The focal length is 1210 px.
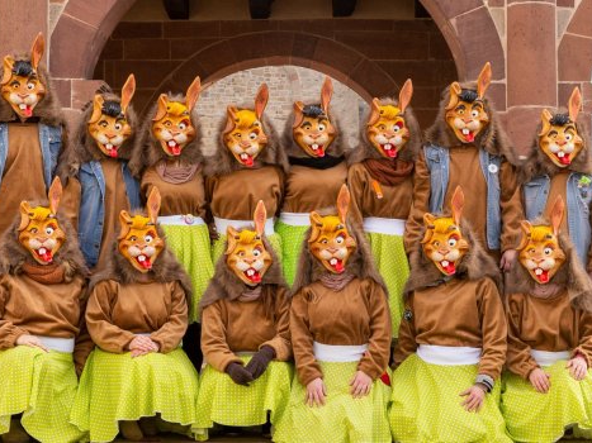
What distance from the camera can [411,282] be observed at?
5820mm

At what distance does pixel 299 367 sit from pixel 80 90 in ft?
8.62

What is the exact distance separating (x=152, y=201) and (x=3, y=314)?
88 cm

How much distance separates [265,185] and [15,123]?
4.25 feet

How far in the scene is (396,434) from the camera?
564 cm

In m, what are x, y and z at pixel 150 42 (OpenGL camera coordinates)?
(-1.44, 1.77, -11.97)

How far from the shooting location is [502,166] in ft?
20.6

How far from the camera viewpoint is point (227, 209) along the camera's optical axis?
616cm

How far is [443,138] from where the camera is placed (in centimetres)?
621

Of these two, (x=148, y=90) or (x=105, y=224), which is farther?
(x=148, y=90)

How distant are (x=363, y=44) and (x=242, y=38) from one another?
119 centimetres

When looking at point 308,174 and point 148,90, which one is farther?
point 148,90

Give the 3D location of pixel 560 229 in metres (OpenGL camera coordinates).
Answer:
(1.29, -0.04, -5.92)

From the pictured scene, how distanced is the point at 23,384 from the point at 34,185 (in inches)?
43.5

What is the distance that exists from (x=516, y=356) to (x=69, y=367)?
2.13 metres

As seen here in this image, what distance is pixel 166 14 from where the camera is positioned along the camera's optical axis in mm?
11969

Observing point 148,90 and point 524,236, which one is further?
point 148,90

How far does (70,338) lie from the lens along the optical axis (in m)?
5.76

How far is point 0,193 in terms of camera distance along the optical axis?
6.07 metres

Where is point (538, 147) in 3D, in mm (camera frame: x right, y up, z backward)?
(1236, 379, -6212)

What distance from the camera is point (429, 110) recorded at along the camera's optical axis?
11.8 m
